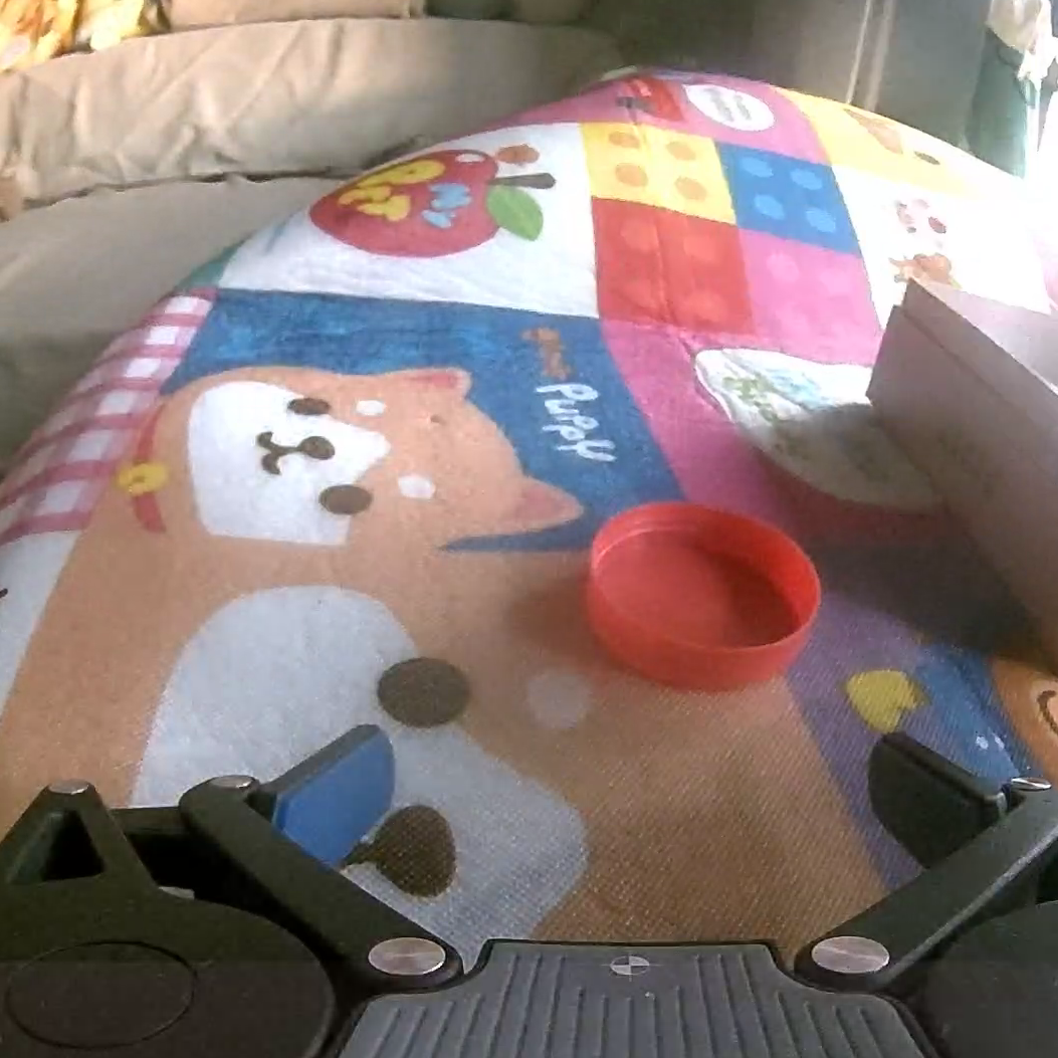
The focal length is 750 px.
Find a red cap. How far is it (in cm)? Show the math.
Location: (700, 597)
Edge pixels: (590, 571), (810, 627)
Size in pixels = sqrt((810 - 590)**2 + (627 - 571)**2) = 227 px
Physical size ~ 6.1 cm
Depth = focal length * physical size / size in pixels = 750 * 6.1 / 227 = 20.2 cm
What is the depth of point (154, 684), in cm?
14.5
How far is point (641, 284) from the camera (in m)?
0.396
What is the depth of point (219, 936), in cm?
5.7
